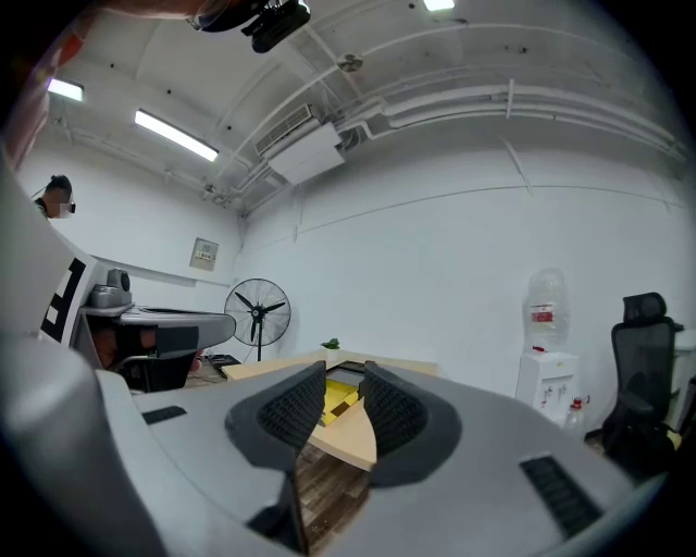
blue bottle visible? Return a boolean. false
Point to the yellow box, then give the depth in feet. x=338, y=394, 2 feet
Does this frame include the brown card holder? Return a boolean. false
